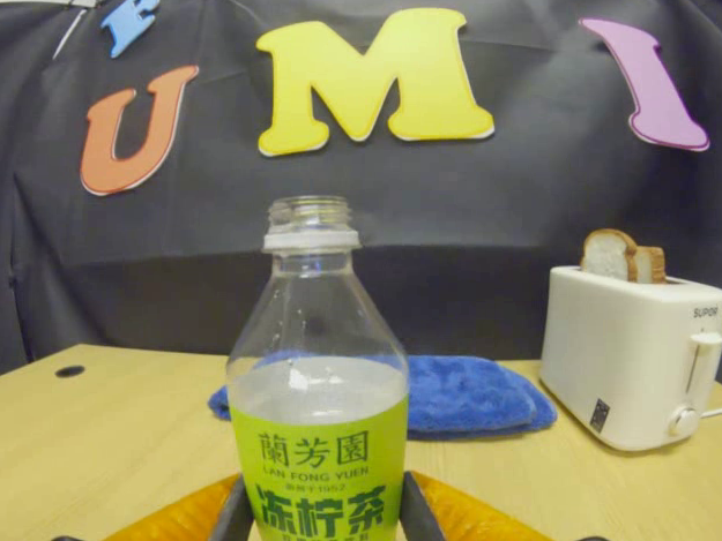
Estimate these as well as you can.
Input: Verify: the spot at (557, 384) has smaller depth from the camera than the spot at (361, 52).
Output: Yes.
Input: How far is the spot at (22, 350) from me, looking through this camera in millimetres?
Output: That's 697 millimeters.
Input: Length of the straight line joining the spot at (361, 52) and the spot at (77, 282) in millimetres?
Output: About 766 millimeters.
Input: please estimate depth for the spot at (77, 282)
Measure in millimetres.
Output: Estimated at 649 millimeters.
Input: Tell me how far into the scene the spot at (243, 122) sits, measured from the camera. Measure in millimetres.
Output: Maybe 544 millimeters.
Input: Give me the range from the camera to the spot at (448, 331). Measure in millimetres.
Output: Somewhere near 488 millimeters.
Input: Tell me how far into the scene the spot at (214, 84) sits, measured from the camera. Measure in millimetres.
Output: 558 millimeters from the camera.
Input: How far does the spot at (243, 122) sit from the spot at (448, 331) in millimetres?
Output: 485 millimeters or so.
